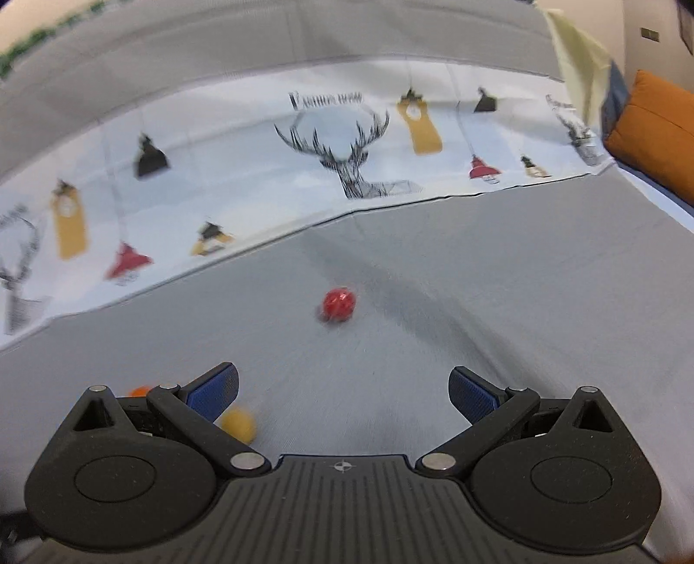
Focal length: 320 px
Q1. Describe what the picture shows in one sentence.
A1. A black two-jaw gripper faces a grey fabric surface with a few small, round, brightly coloured objects on it, in front of a white band printed with deer heads and hanging lamps.

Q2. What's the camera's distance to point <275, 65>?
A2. 41.3cm

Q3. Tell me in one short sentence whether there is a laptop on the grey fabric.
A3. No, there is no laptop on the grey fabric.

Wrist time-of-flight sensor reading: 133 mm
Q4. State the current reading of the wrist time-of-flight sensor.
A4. 133 mm

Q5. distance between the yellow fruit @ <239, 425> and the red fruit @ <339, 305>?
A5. 13.5cm

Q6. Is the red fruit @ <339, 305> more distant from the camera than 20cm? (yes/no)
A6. yes

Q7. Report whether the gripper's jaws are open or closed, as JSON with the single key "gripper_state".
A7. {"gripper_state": "open"}

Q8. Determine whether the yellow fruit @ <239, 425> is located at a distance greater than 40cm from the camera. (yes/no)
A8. no

